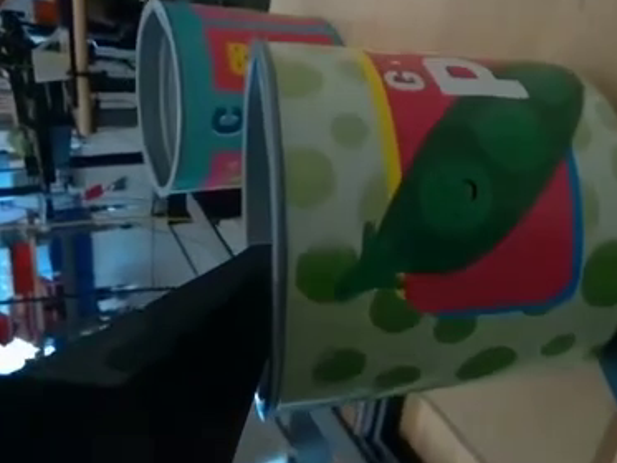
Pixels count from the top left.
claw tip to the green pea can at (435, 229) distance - 3.6 cm.
